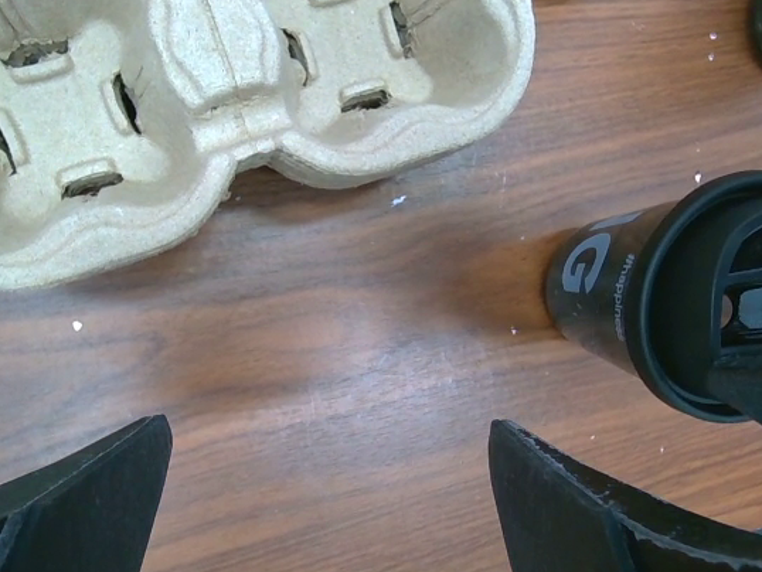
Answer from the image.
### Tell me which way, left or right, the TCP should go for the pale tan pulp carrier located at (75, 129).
Left.

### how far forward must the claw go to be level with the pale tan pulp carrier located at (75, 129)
Roughly 10.3 centimetres.

